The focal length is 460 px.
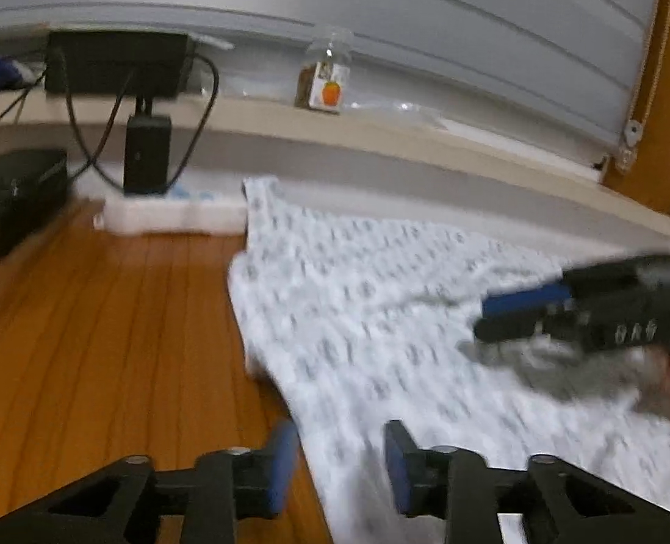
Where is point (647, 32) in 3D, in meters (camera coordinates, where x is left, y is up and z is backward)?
(-0.499, 0.409, -0.536)

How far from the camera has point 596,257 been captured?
2.033 feet

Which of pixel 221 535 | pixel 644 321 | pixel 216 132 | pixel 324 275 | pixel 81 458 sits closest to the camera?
pixel 221 535

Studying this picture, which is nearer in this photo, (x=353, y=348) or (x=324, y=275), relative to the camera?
(x=353, y=348)

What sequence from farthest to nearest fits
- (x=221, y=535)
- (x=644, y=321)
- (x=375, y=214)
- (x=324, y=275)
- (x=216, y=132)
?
(x=375, y=214) > (x=216, y=132) > (x=324, y=275) > (x=644, y=321) > (x=221, y=535)

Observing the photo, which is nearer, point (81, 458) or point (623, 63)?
point (81, 458)

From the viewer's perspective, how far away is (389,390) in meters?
0.223

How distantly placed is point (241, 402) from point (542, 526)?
162 mm

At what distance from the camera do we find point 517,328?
0.816 ft

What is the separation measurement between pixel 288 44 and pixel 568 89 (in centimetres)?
39.6

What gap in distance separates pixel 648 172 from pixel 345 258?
1.794 feet

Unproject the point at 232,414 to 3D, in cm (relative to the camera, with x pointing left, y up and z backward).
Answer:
(4.7, -6.4, -19.7)

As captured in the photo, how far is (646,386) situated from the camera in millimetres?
278

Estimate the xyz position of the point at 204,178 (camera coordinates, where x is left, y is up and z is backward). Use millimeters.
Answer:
(131, 97, -445)

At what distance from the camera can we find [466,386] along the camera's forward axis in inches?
9.36

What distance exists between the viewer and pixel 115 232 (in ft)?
1.155

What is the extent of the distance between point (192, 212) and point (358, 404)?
0.240 meters

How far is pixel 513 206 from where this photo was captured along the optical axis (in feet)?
1.803

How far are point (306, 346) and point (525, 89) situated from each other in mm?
505

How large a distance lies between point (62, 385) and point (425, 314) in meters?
0.225

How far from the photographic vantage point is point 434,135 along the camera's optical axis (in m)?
0.484

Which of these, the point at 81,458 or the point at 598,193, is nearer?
the point at 81,458

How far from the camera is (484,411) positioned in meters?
0.221
